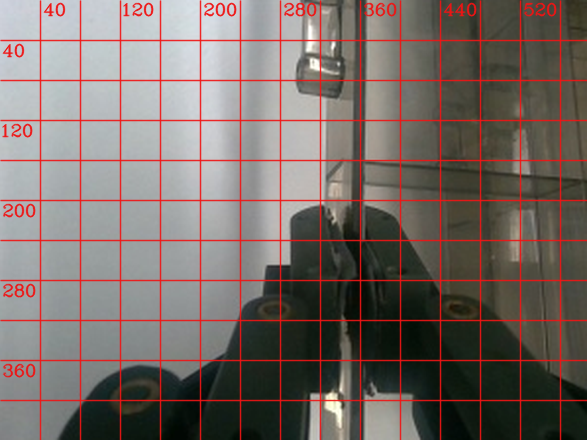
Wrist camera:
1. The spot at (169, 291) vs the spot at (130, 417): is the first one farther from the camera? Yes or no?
yes
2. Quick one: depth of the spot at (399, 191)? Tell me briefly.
The camera is 0.19 meters from the spot at (399, 191).
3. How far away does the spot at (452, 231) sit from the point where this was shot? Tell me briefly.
Roughly 0.19 meters from the viewpoint.
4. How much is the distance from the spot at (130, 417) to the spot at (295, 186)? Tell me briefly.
Around 0.15 meters.
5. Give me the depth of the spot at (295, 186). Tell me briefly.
Maybe 0.19 meters.
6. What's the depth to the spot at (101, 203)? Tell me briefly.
Roughly 0.18 meters from the viewpoint.
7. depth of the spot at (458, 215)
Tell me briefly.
Its depth is about 0.19 meters.
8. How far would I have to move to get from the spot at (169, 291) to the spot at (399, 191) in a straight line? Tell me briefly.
Estimated: 0.11 meters.
